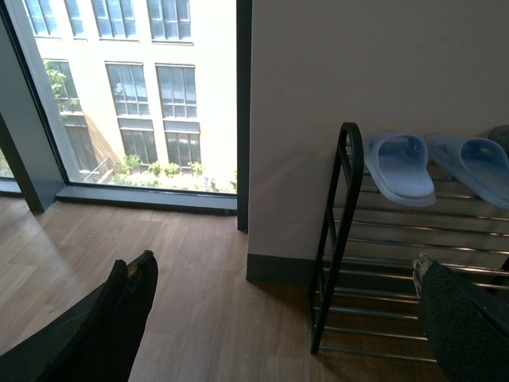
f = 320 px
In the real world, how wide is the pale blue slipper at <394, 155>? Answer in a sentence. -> To grasp the pale blue slipper at <394, 155>, the gripper must open about 9.4 cm.
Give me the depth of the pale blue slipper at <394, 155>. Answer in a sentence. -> In this image, the depth of the pale blue slipper at <394, 155> is roughly 54.5 cm.
